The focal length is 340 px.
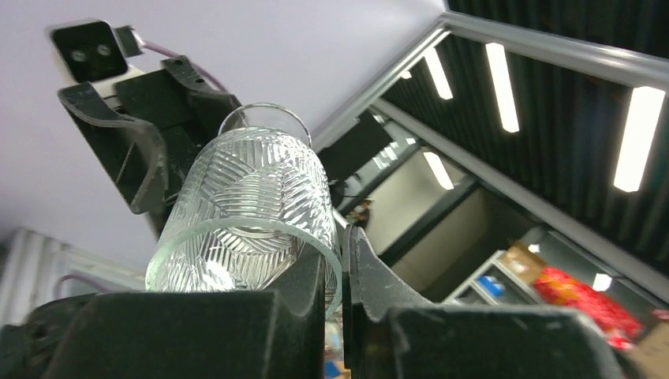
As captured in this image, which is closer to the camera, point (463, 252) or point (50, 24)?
point (50, 24)

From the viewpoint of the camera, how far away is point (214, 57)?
0.61m

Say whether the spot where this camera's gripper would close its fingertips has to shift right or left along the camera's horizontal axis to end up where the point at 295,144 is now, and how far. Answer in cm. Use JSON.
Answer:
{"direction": "left", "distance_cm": 2.0}

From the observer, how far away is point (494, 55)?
259.8 cm

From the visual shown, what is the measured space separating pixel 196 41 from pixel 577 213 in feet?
12.19

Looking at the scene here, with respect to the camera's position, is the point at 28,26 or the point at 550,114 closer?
the point at 28,26

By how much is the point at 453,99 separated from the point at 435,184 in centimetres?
116.8

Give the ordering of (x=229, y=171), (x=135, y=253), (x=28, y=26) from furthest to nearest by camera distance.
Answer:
(x=135, y=253)
(x=28, y=26)
(x=229, y=171)

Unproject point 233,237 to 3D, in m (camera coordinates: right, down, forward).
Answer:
(-0.046, 0.021, 0.149)

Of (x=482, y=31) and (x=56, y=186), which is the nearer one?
(x=56, y=186)

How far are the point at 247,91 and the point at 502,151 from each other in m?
3.49

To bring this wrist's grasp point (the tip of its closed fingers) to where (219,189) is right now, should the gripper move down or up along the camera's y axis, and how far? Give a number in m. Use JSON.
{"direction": "up", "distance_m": 0.019}

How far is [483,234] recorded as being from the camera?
392.7cm

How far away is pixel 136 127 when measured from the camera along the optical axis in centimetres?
18.2

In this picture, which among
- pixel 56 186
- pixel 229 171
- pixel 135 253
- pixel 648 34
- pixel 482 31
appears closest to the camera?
pixel 229 171

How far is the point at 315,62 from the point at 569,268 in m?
3.55

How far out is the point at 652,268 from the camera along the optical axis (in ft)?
9.40

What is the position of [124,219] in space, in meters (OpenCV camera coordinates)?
(-0.447, 0.063, 0.700)

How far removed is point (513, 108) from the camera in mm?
2866

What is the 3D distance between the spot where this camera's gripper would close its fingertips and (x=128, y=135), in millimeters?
149

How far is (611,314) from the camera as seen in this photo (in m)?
2.77

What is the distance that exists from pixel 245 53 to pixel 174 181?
464 millimetres

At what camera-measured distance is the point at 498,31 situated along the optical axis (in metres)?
0.67

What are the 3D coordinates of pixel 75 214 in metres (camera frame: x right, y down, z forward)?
(-0.510, 0.048, 0.648)

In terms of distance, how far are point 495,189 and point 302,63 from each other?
3.68m

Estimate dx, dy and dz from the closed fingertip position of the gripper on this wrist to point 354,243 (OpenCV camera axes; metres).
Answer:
(0.005, 0.000, -0.028)

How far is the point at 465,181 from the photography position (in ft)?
13.96
